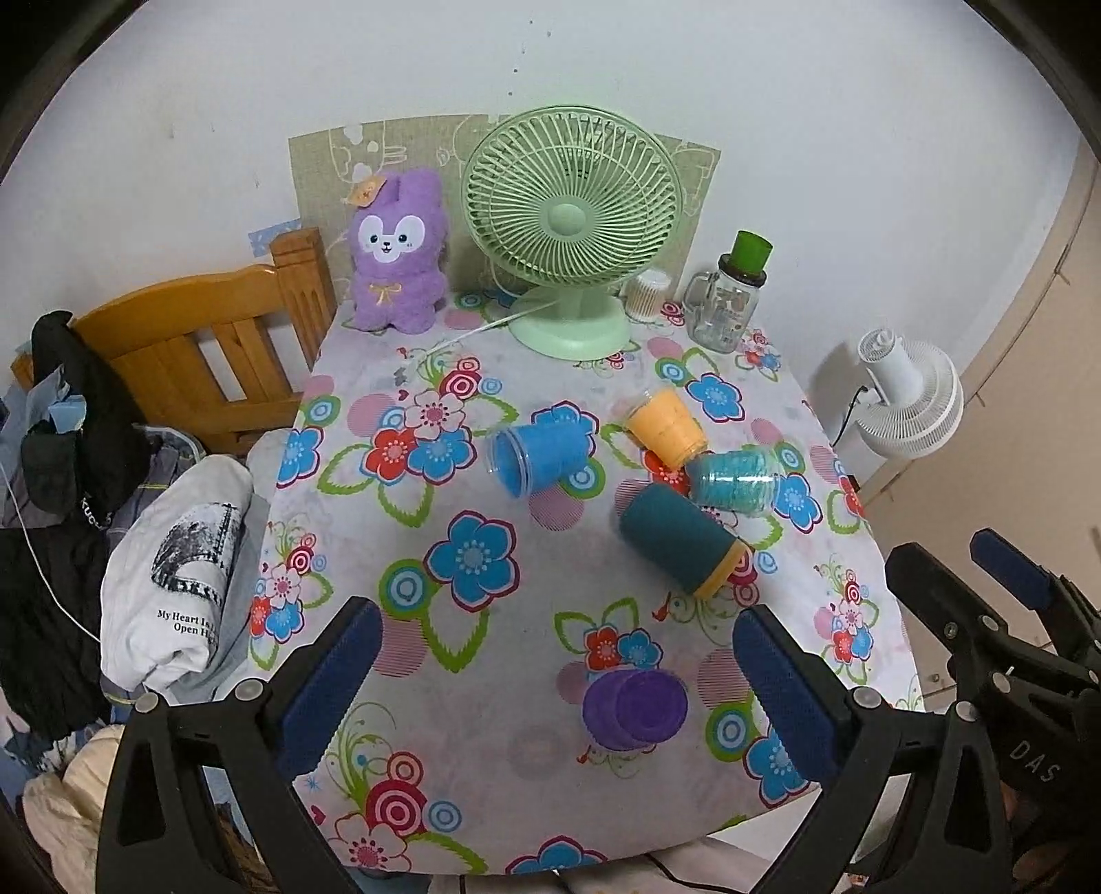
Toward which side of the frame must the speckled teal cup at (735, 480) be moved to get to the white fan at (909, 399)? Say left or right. right
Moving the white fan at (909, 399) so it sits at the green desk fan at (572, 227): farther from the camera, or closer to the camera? closer
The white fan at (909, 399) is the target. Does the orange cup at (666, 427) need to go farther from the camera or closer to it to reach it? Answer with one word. farther
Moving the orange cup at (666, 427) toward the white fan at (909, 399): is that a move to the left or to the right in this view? right
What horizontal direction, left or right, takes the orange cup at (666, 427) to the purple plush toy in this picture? left
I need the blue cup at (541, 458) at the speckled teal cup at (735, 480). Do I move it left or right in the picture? right
